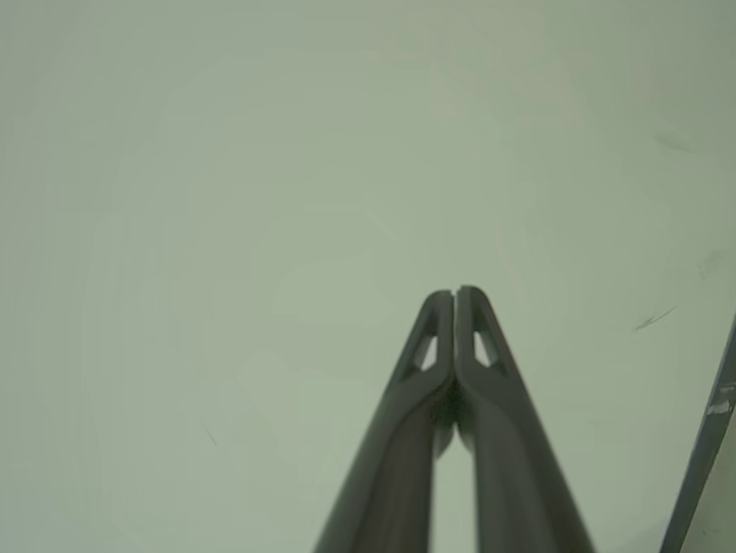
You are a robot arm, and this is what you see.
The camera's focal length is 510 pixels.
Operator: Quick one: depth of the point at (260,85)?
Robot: The point at (260,85) appears at a camera distance of 48.4 centimeters.
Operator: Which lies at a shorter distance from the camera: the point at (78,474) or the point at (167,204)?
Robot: Comparing the point at (78,474) with the point at (167,204), the nearer to the camera is the point at (167,204).
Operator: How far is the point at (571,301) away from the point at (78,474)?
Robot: distance from the point at (571,301) to the point at (78,474) is roughly 72.5 centimeters
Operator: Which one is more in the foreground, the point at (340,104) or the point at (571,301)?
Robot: The nearer to the camera, of the point at (340,104) and the point at (571,301), is the point at (340,104).
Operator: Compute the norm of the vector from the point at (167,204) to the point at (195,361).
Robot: The vector from the point at (167,204) to the point at (195,361) has a length of 21.4 centimeters.
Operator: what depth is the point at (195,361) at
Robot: Measured from the camera, the point at (195,361) is 66.1 centimeters away.
